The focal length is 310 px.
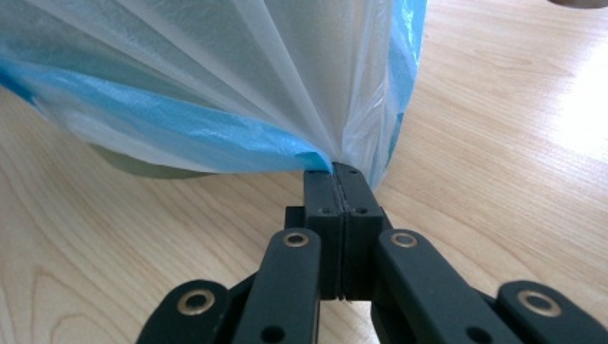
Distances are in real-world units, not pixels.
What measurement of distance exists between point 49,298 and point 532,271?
0.191m

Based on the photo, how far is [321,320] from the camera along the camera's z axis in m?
0.112

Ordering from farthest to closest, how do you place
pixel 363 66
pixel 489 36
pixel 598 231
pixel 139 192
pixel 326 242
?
1. pixel 489 36
2. pixel 139 192
3. pixel 598 231
4. pixel 363 66
5. pixel 326 242

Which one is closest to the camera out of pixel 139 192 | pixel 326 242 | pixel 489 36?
pixel 326 242

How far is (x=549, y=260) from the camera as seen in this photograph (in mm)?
120

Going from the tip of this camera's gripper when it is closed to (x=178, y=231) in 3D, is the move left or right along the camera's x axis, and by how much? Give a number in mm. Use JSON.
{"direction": "left", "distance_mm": 66}

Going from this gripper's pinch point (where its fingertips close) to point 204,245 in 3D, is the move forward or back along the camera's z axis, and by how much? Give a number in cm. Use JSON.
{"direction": "forward", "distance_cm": 2.5}

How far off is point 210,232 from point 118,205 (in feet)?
0.178

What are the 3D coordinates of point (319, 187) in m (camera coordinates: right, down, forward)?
(0.005, 0.004, 0.095)

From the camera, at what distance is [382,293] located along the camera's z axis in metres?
0.072

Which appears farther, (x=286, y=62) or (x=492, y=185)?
(x=492, y=185)

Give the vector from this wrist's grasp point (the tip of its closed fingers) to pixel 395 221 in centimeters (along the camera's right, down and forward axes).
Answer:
(3.2, 1.3, 2.4)

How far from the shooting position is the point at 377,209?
81 millimetres

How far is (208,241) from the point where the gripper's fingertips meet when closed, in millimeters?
61

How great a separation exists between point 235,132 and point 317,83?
0.103ft

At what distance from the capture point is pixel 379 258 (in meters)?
0.070

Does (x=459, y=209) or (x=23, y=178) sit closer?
(x=459, y=209)

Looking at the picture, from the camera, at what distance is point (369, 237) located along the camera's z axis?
79 millimetres

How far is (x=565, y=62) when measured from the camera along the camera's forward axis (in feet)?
0.677

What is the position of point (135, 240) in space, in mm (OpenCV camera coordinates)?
(-76, 31, 142)

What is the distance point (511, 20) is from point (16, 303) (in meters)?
0.361

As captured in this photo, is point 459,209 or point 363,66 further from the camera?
point 459,209

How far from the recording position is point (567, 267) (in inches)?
4.62

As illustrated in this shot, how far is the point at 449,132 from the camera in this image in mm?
171

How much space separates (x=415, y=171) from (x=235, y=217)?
0.296ft

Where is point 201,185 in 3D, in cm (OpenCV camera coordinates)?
(-5.2, 0.7, 16.1)

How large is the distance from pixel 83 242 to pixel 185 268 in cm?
5.4
